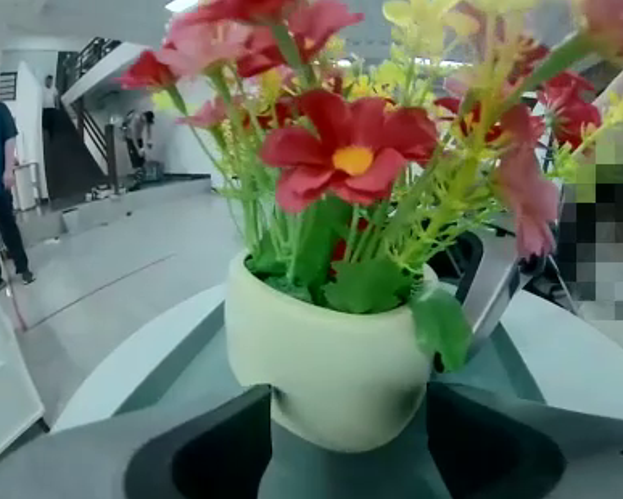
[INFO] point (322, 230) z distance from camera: 0.102 m
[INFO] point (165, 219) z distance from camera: 2.995 m
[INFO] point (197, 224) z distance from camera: 2.836 m
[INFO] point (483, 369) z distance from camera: 0.139 m
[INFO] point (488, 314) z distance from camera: 0.100 m
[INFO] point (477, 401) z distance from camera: 0.052 m
